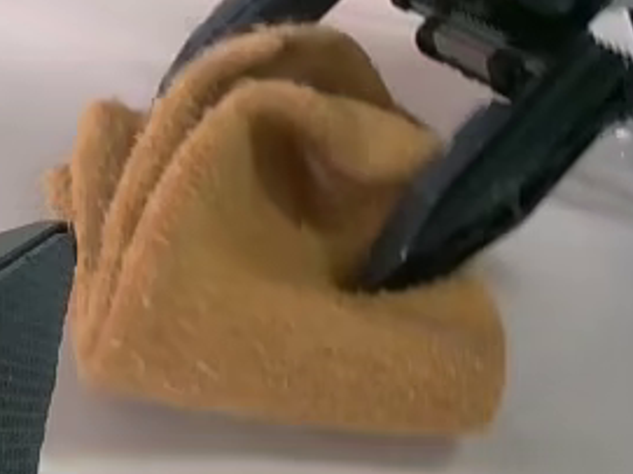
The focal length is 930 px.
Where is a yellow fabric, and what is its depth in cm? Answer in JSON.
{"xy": [225, 208], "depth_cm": 16.4}
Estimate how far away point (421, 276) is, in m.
0.178
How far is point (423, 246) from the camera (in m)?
0.176
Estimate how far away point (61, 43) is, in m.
0.254
